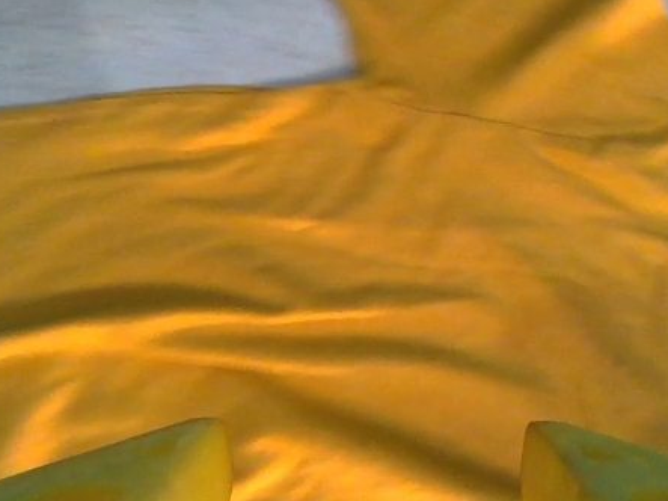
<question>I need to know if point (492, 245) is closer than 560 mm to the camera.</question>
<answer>yes</answer>
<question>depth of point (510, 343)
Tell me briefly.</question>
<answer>Point (510, 343) has a depth from the camera of 278 mm.</answer>
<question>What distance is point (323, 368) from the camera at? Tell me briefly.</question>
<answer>The camera is separated from point (323, 368) by 267 mm.</answer>
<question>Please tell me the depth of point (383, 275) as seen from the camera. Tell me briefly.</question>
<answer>Looking through the camera, point (383, 275) is about 272 mm away.</answer>
